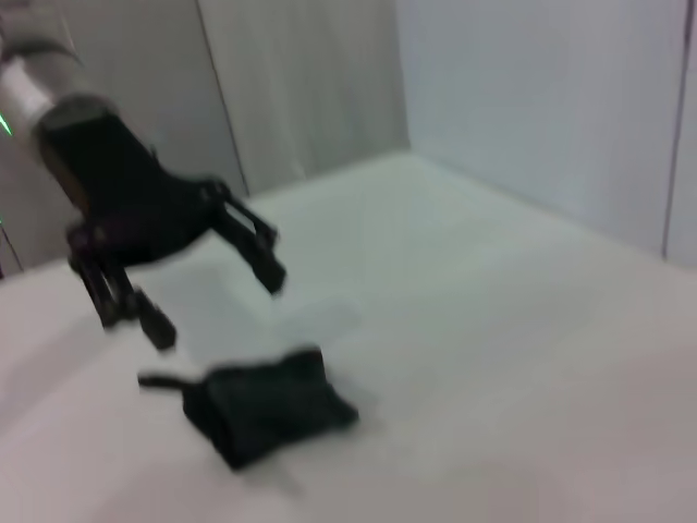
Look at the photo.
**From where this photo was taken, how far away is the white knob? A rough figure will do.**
Not in the image

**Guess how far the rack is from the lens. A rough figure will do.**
Can't see any rack

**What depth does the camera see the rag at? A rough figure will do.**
Roughly 42 centimeters

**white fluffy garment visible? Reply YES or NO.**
NO

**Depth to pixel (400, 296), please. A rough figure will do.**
Roughly 56 centimeters

